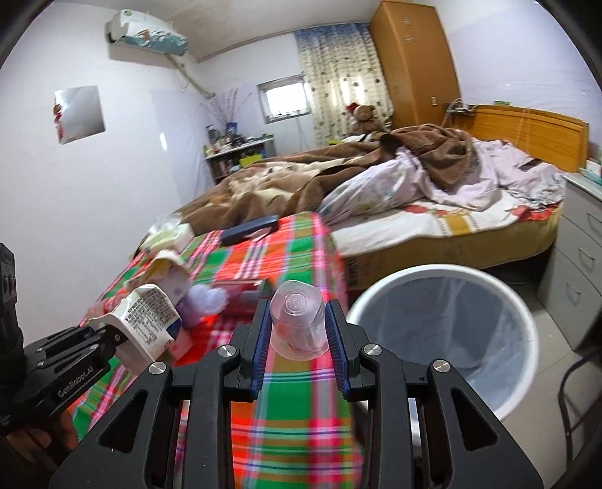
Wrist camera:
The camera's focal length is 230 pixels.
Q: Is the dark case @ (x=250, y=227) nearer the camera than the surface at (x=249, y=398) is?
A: no
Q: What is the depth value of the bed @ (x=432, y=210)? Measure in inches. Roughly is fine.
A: The camera is separated from the bed @ (x=432, y=210) by 27 inches.
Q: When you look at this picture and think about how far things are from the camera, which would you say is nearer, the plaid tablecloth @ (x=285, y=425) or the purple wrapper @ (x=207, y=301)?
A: Between the plaid tablecloth @ (x=285, y=425) and the purple wrapper @ (x=207, y=301), the one more in the foreground is the plaid tablecloth.
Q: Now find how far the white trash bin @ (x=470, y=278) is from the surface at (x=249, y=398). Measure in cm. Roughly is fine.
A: The white trash bin @ (x=470, y=278) lies at a distance from the surface at (x=249, y=398) of about 32 centimeters.
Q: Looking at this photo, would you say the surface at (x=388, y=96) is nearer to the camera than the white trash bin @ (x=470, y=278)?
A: no
